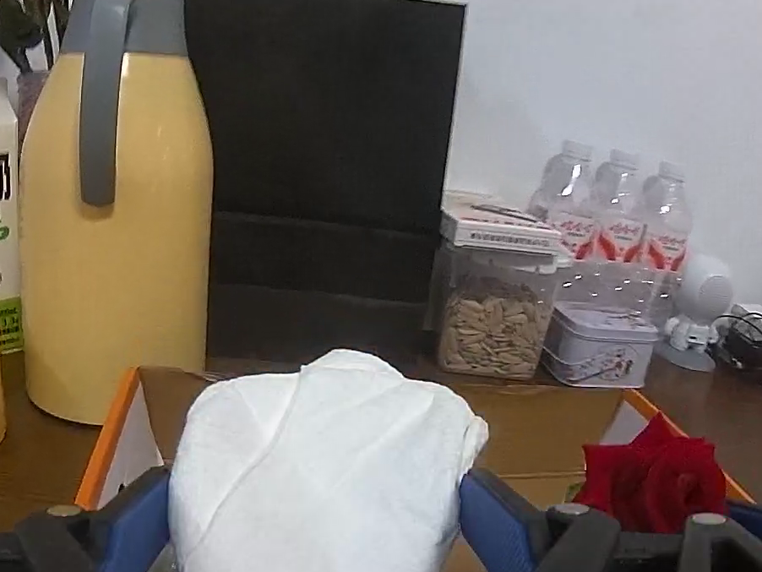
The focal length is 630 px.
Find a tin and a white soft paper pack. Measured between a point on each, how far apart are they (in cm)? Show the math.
Tin: at (600, 345), depth ≈ 55.9 cm
White soft paper pack: at (317, 505), depth ≈ 12.3 cm
Offset in the image plane ≈ 26.8 cm
Depth offset = 55.9 - 12.3 = 43.6 cm
Straight-line distance = √(offset in the image plane² + depth offset²) = √(26.8² + 43.6²) = 51.2 cm
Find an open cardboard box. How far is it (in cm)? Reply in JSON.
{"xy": [536, 429], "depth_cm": 40.0}
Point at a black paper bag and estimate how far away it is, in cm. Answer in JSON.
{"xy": [325, 142], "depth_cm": 50.9}
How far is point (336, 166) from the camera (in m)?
0.515
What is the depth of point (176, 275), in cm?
41.3
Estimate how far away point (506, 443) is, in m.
0.401
